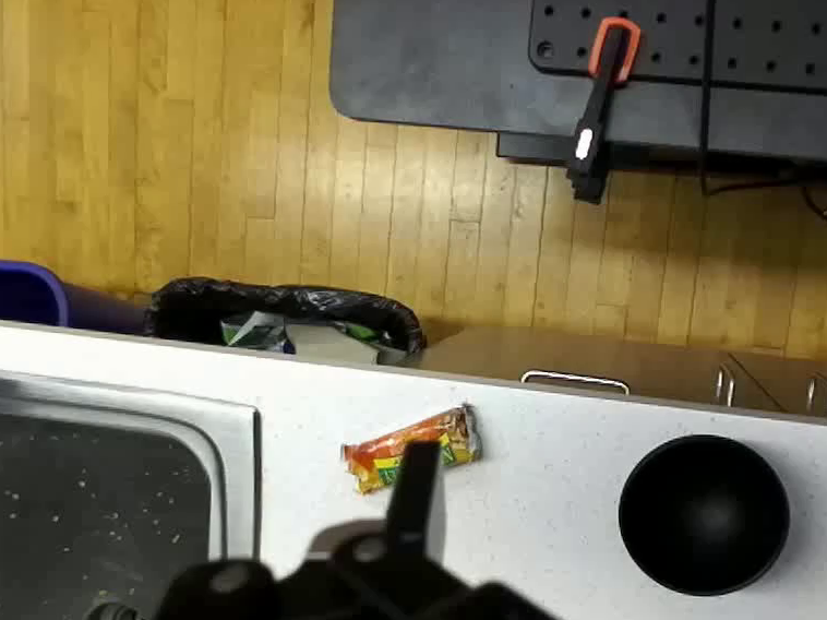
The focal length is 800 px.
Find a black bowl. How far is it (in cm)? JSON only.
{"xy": [703, 516], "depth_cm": 64.4}
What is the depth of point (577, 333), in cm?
157.7
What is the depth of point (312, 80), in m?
1.583
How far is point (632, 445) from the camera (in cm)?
65.3
